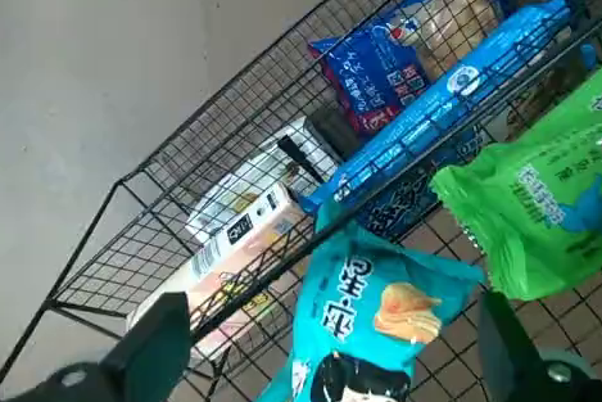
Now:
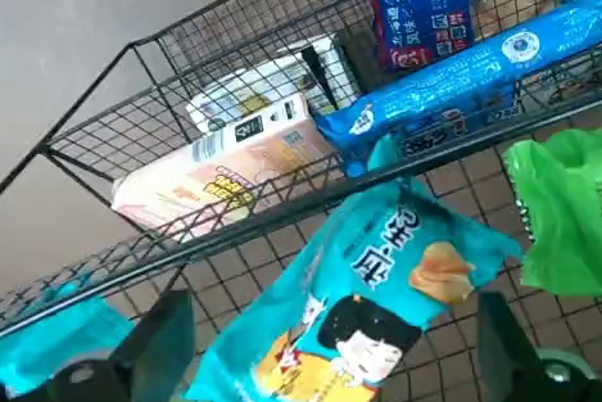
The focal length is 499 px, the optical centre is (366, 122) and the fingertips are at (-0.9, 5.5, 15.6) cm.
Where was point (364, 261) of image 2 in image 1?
[328, 317]
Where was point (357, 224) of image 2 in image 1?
[314, 283]
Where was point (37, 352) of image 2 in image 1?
out of view
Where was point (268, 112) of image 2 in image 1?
[254, 208]
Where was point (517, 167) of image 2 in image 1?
[447, 193]
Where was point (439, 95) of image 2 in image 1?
[404, 146]
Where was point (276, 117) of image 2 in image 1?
[262, 211]
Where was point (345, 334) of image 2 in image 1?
[336, 394]
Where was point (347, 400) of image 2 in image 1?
out of view
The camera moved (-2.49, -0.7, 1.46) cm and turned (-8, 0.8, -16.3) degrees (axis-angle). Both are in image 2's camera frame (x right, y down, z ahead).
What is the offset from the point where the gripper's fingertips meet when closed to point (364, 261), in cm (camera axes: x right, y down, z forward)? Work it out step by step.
Same point in image 1: (328, 317)
Lens distortion: small
With the camera's turn undone = (328, 317) rotated by (8, -0.8, 16.3) degrees = (281, 223)
Disparity in x = 281 - 364 = -83 px
Pixels from centre = 281 - 366 = -85 px
Depth = (focal length * move right - pixels from centre * move ahead) / disparity = (499 * (-2.49) - (-85) * 1.46) / (-83) = (-1242.51 - (-124.1)) / (-83) = -1118.41 / (-83) = 13.5 cm
Right of the camera = (x - centre x) * depth / focal length = (364 - 366) * 13.5 / 499 = -0.1 cm
Down from the camera = (y - centre y) * depth / focal length = (261 - 122) * 13.5 / 499 = 3.8 cm
Offset = (right, down, depth) - fingertips = (-0.1, 3.8, 13.5) - (-0.9, 5.5, 15.6) = (0.8, -1.7, -2.1) cm
Between the fingers? no
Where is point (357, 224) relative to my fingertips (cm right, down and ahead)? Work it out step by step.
Same point in image 1: (314, 283)
Lens distortion: small
With the camera's turn undone = (314, 283) rotated by (8, -0.8, 16.3) degrees = (277, 189)
Disparity in x = 277 - 357 = -80 px
Pixels from centre = 277 - 366 = -89 px
Depth = (focal length * move right - pixels from centre * move ahead) / disparity = (499 * (-2.49) - (-89) * 1.46) / (-80) = (-1242.51 - (-129.94)) / (-80) = -1112.57 / (-80) = 13.9 cm
Right of the camera = (x - centre x) * depth / focal length = (357 - 366) * 13.9 / 499 = -0.3 cm
Down from the camera = (y - centre y) * depth / focal length = (224 - 122) * 13.9 / 499 = 2.8 cm
Offset = (right, down, depth) - fingertips = (-0.3, 2.8, 13.9) - (-0.9, 5.5, 15.6) = (0.6, -2.7, -1.7) cm
Between the fingers? no
